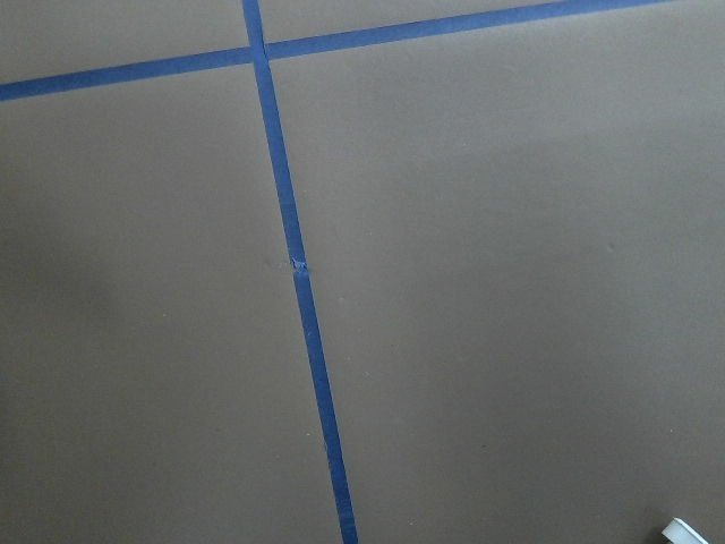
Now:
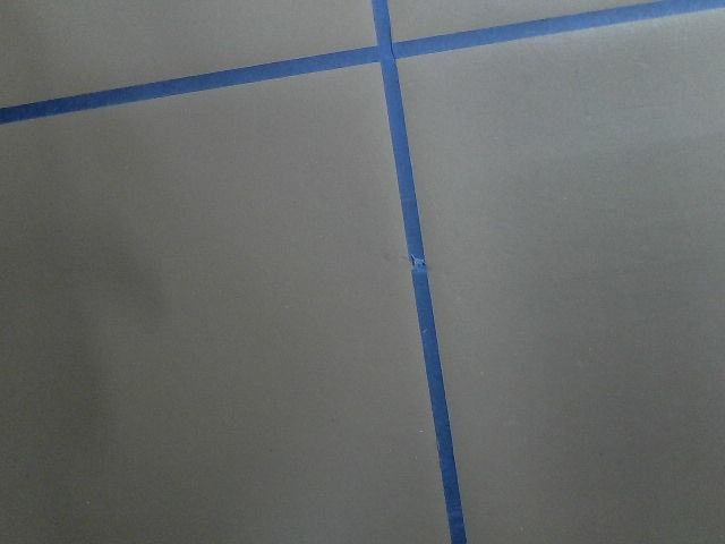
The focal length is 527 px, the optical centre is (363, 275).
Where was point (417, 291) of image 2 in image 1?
[299, 295]
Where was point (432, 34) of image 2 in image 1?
[305, 35]
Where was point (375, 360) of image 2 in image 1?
[259, 366]
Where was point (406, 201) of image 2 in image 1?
[284, 204]
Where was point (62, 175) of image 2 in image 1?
out of view
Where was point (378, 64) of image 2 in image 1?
[251, 65]
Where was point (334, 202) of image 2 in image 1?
[211, 206]
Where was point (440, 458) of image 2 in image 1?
[328, 460]
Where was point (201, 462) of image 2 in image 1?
[79, 481]
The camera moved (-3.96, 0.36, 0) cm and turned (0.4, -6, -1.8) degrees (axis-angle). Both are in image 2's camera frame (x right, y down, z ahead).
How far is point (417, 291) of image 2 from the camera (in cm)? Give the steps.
Same point in image 1: (299, 295)
Lens distortion: small
Without the rotation = (299, 295) rotated by (-0.4, 6, 1.8) degrees = (354, 297)
Shift in x = 354 − 417 = -63 px
Pixels from centre = 354 − 363 = -9 px
Depth = (focal length × move right − pixels from centre × move ahead) / shift = (527 × (-3.96) − (-9) × 0) / (-63) = (-2086.92 − 0) / (-63) = -2086.92 / (-63) = 33.1 cm
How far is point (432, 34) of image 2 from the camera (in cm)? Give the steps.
Same point in image 1: (305, 35)
Lens distortion: small
Without the rotation = (305, 35) rotated by (-0.4, 6, 1.8) degrees = (368, 40)
Shift in x = 368 − 432 = -64 px
Pixels from centre = 368 − 363 = 5 px
Depth = (focal length × move right − pixels from centre × move ahead) / shift = (527 × (-3.96) − 5 × 0) / (-64) = (-2086.92 − 0) / (-64) = -2086.92 / (-64) = 32.6 cm
